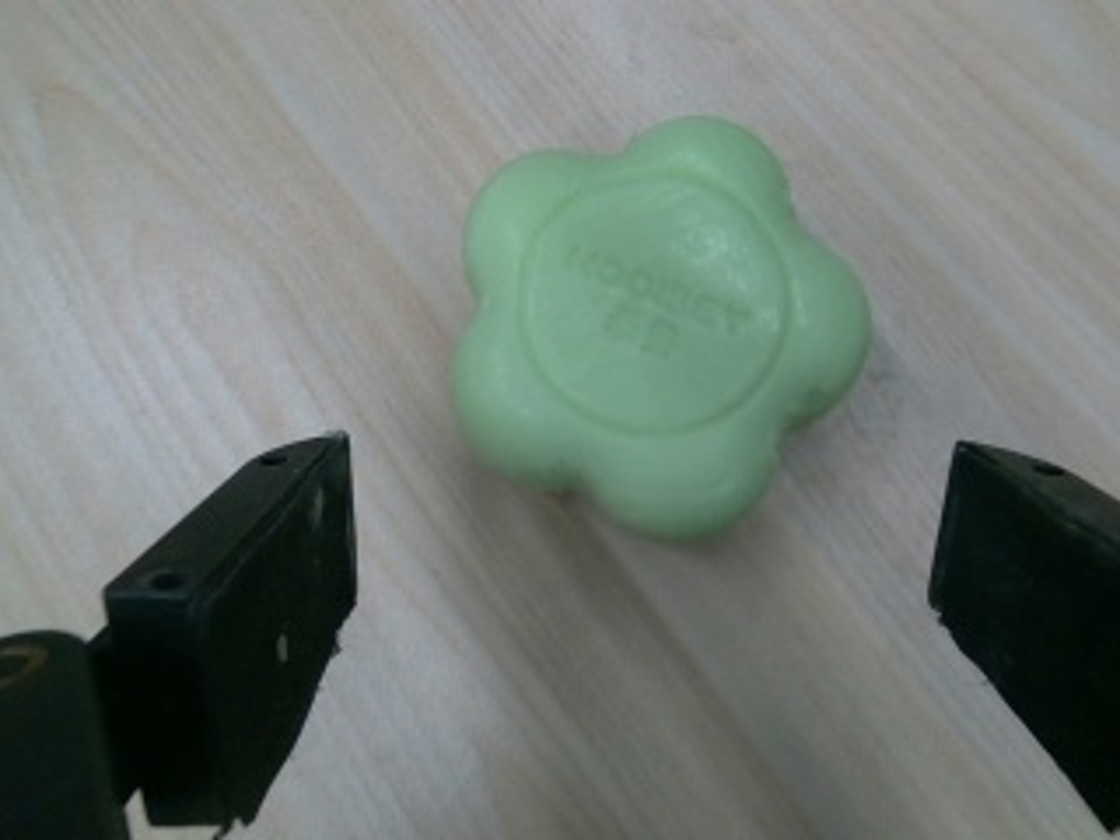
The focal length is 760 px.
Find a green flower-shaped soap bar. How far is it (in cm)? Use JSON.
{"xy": [666, 341], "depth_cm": 10.8}
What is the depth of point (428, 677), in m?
0.14
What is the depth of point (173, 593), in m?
0.06
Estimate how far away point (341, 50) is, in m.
0.15
